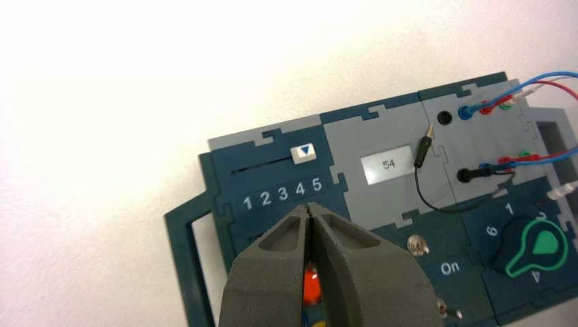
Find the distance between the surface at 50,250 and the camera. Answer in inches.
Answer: It's 11.7 inches away.
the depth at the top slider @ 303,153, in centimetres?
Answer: The top slider @ 303,153 sits about 23.8 centimetres away.
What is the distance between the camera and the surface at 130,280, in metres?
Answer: Its depth is about 0.300 metres.
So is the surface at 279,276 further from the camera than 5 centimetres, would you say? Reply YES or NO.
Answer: YES
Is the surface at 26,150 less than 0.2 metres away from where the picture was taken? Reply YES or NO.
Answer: NO
